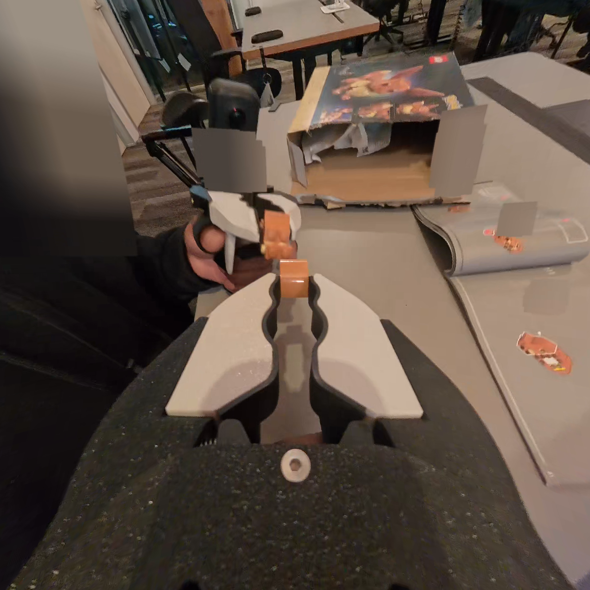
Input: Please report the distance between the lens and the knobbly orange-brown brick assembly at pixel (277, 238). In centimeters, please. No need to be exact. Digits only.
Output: 16
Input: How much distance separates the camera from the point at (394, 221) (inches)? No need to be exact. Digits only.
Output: 14
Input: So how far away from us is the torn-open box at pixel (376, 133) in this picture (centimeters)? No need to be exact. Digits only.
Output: 43
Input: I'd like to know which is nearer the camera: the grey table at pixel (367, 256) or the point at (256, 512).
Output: point at (256, 512)
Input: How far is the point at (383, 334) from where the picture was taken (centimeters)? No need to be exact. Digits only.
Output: 9
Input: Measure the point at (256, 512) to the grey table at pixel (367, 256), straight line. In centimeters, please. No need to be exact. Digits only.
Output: 31
